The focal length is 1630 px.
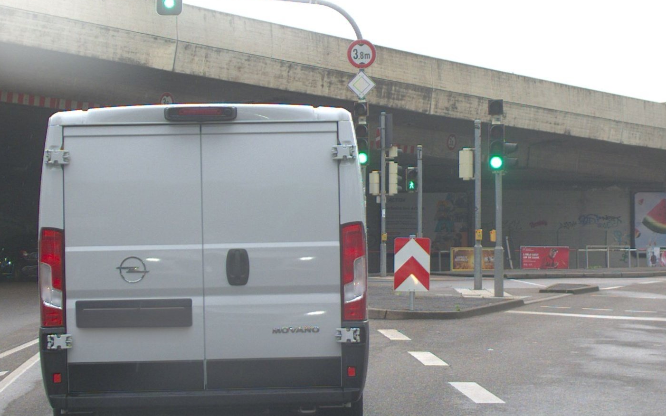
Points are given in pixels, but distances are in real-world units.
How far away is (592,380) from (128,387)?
21.8 ft

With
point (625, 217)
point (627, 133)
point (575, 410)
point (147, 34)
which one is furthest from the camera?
point (625, 217)

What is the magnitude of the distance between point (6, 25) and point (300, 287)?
90.5 ft

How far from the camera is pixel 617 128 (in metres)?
58.3

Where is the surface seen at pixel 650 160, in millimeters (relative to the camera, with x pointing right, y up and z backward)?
(12786, 1917, -65875)

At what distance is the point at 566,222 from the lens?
2684 inches

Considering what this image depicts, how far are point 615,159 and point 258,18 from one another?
24.6 m

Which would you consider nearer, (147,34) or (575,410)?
(575,410)

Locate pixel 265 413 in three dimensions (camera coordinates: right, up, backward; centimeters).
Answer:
(-40, -121, -965)

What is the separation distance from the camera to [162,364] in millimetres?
9660

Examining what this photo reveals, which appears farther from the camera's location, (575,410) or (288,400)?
(575,410)

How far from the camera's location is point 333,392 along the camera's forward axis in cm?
965

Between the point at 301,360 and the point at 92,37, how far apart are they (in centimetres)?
2929

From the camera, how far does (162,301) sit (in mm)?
9659

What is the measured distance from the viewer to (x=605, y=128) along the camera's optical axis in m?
57.7

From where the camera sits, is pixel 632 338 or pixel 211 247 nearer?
pixel 211 247

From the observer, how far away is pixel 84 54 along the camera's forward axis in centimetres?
3898

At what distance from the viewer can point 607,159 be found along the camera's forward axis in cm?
6311

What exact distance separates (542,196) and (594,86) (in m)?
11.8

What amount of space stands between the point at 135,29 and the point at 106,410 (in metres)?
30.2

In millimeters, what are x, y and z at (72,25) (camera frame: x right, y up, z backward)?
(-5991, 4155, -37369)

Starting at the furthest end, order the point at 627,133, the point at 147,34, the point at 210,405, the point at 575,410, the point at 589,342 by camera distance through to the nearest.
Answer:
1. the point at 627,133
2. the point at 147,34
3. the point at 589,342
4. the point at 575,410
5. the point at 210,405

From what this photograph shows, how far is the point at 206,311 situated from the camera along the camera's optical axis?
966 cm
